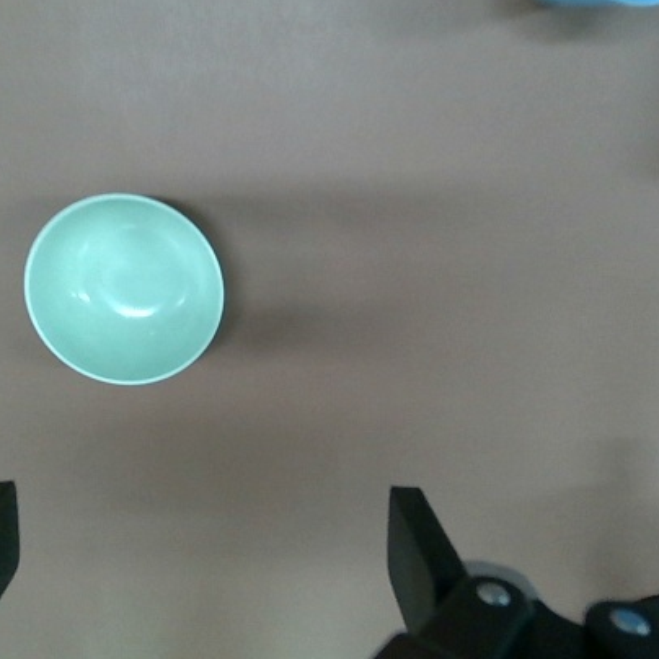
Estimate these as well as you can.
how far left or right do the fingers have to go to be in line with the green bowl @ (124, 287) 3.2 inches to the left
What advance is still needed to bring the fingertips level with the green bowl? Approx. 12.3 inches
Figure out if the end effector must move up or down in its own image frame to point at the green bowl. Up
